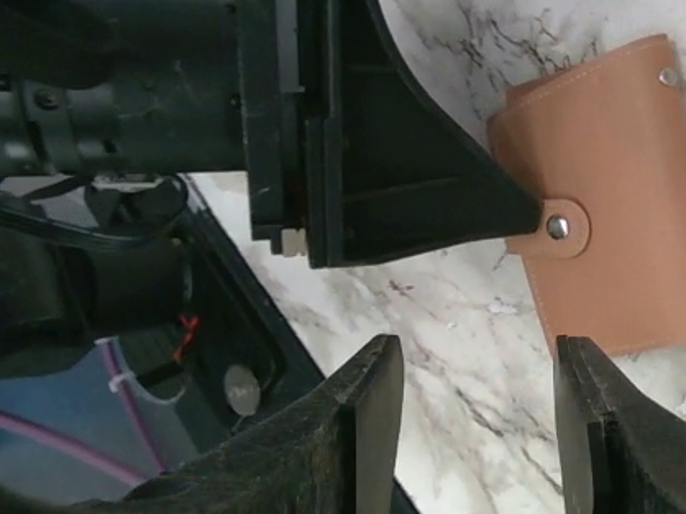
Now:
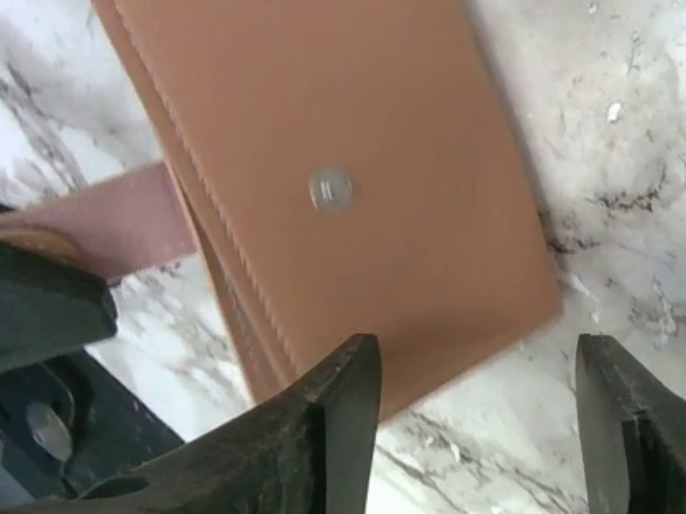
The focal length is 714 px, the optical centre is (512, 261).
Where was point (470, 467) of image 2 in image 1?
hidden
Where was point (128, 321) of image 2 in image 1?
[347, 319]
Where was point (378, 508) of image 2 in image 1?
[518, 513]
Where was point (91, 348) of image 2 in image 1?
[300, 333]
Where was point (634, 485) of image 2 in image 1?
on the gripper
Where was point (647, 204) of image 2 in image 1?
out of view
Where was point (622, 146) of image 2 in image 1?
out of view
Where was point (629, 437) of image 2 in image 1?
on the gripper
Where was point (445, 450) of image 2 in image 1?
hidden
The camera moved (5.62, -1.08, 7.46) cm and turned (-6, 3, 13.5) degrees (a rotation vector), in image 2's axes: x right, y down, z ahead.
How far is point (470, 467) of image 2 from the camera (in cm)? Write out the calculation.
Match in image 1: hidden, so can't triangulate
Depth ≈ 22.7 cm
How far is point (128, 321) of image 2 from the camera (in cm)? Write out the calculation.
Match in image 1: (347, 319)
Lens distortion: small
Without the rotation = (347, 319) rotated by (6, -3, -13.5) degrees = (318, 287)
Disparity in x = 318 - 128 = 190 px
Pixels from centre = 318 - 512 = -194 px
Depth = (focal length · move right - pixels from centre · move ahead) / disparity = (714 · 5.62 - (-194) · 7.46) / 190 = (4012.68 - (-1447.24)) / 190 = 5459.92 / 190 = 28.7 cm
